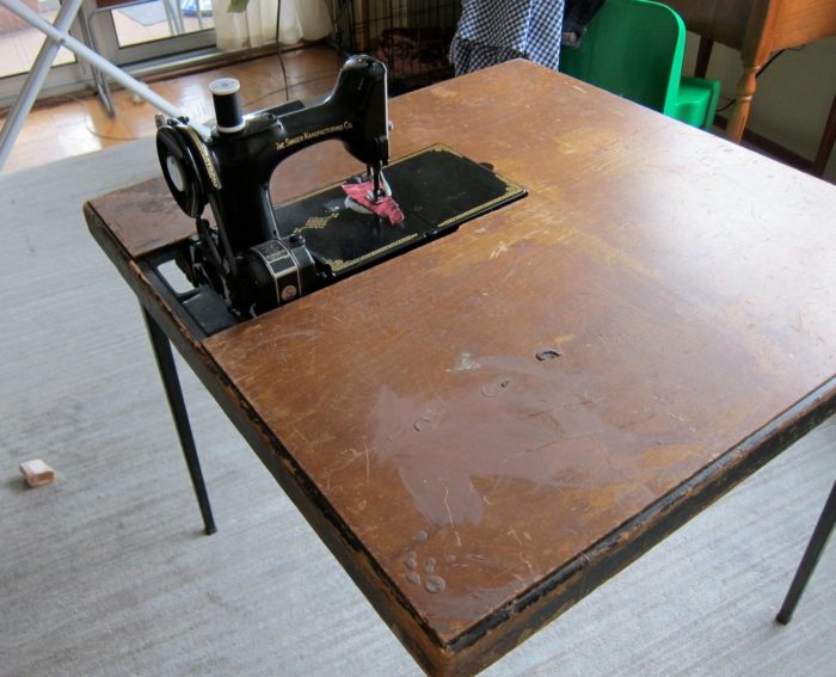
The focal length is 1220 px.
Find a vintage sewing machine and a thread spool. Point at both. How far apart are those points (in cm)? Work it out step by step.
Vintage sewing machine: at (311, 223), depth ≈ 127.2 cm
Thread spool: at (227, 104), depth ≈ 111.0 cm
Offset across the image ≈ 11.2 cm
Depth offset = 127.2 - 111.0 = 16.2 cm
Total distance = sqrt(offset across the image^2 + depth offset^2) = sqrt(11.2^2 + 16.2^2) = 19.7 cm
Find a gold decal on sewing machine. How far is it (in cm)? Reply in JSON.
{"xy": [312, 135], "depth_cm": 119.6}
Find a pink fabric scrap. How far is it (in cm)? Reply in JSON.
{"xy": [374, 207], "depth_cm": 128.7}
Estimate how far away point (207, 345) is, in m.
1.136
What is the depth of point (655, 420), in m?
1.052
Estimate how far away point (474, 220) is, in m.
1.285
